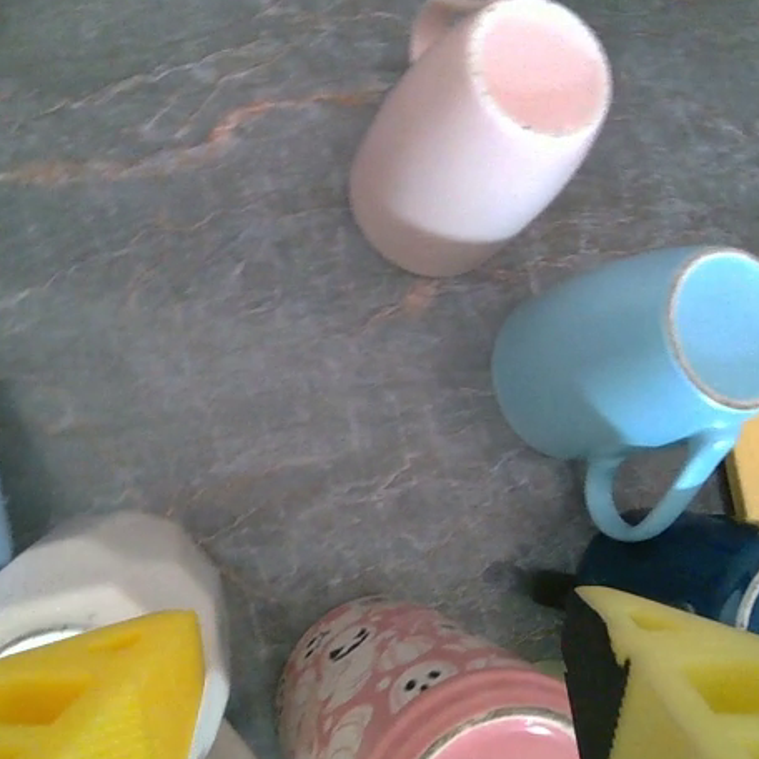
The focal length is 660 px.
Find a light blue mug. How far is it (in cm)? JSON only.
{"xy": [631, 373], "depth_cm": 22.5}
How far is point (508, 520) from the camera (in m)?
0.299
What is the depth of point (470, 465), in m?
0.297
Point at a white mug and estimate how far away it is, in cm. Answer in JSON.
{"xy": [99, 590], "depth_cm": 15.3}
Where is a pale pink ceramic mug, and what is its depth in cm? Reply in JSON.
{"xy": [473, 140], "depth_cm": 21.3}
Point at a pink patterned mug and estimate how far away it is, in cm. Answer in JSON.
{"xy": [423, 698], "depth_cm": 16.9}
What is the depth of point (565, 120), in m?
0.213
